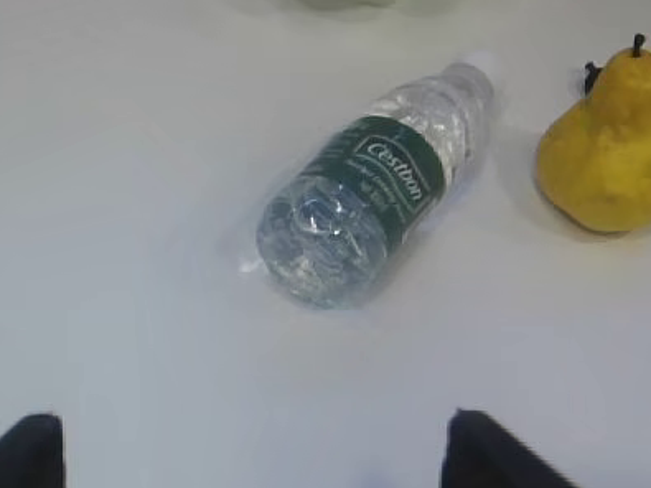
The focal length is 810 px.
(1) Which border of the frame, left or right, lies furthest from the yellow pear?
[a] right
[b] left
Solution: b
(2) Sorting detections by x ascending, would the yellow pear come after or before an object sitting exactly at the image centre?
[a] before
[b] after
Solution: b
